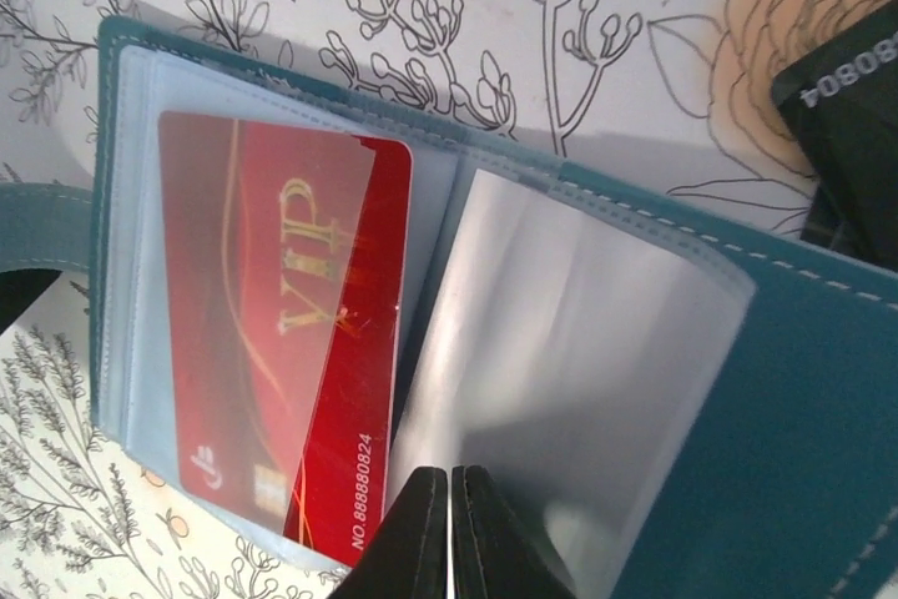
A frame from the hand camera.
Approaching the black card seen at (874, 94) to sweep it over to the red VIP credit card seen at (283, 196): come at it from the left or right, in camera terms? right
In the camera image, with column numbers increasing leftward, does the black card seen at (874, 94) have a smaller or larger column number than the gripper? smaller
